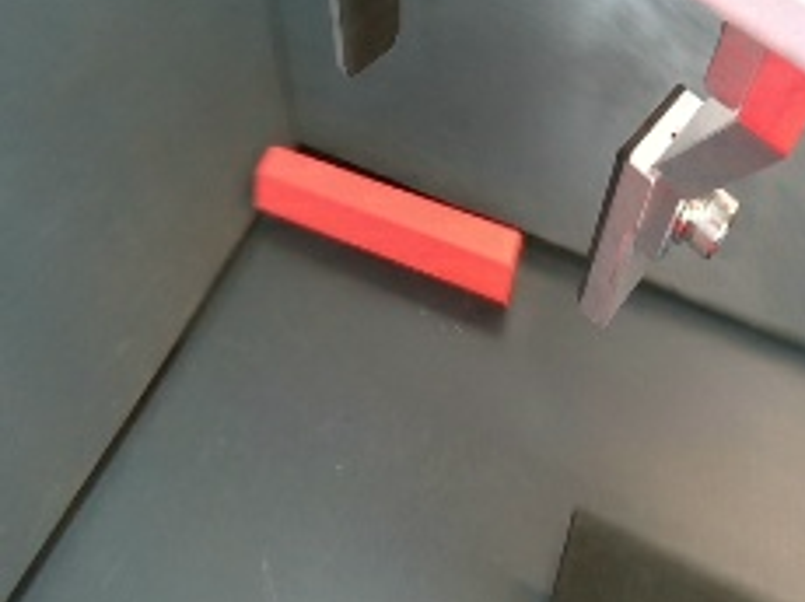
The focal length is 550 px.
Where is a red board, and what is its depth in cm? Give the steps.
Position in the image: (449, 246)
Opposite edges: (258, 177), (511, 268)
Size in the image = √((511 − 258)² + (268 − 177)²) = 269 px
True size ≈ 14.8 cm
Distance = focal length × true size ÷ size in the image = 550 × 14.8 ÷ 269 = 30.3 cm
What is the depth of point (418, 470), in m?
0.26
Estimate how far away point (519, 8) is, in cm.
30.9
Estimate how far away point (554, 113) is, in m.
0.31
